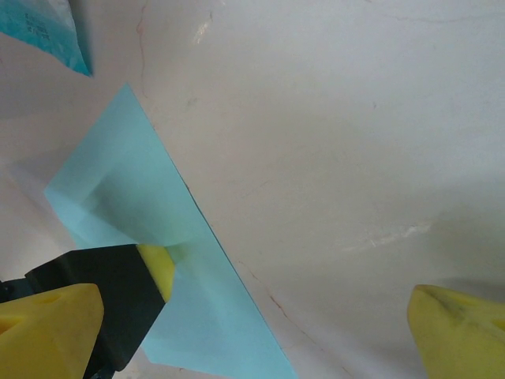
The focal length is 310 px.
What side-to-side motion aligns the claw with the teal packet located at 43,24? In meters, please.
left: 0.116 m

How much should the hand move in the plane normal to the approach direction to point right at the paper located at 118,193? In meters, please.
left: 0.089 m, down: 0.021 m

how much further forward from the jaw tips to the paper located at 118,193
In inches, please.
~4.4 in

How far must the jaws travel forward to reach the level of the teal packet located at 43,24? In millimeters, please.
~121 mm

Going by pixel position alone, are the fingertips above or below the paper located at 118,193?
below

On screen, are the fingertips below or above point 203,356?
above

